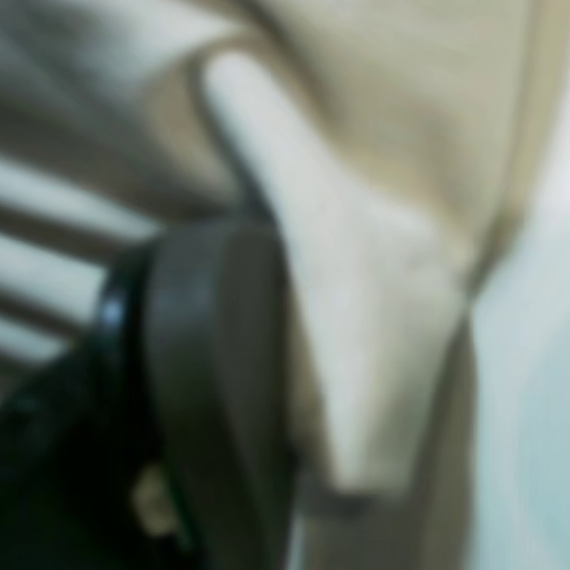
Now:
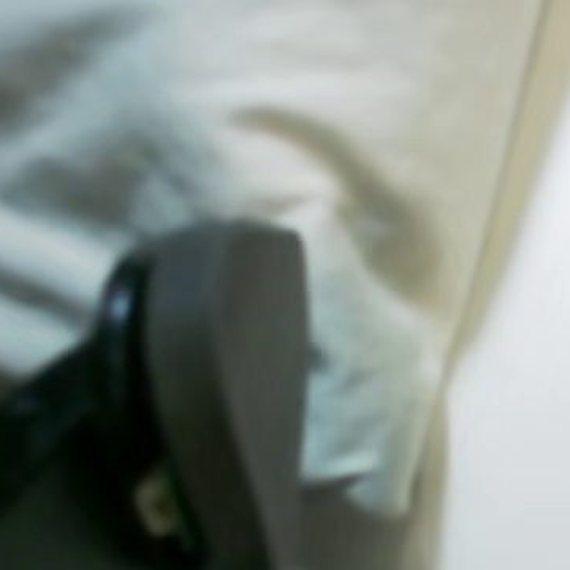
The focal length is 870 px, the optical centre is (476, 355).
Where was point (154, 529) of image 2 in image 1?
on the gripper
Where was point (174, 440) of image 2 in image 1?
on the gripper
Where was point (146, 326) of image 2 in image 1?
on the gripper
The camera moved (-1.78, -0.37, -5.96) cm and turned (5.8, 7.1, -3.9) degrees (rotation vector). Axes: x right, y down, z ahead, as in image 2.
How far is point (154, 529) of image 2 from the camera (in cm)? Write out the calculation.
In image 1: it moves with the camera, so can't triangulate
Depth by eye ≈ 8.7 cm
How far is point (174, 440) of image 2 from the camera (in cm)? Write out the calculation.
In image 1: it moves with the camera, so can't triangulate
Depth by eye ≈ 8.1 cm
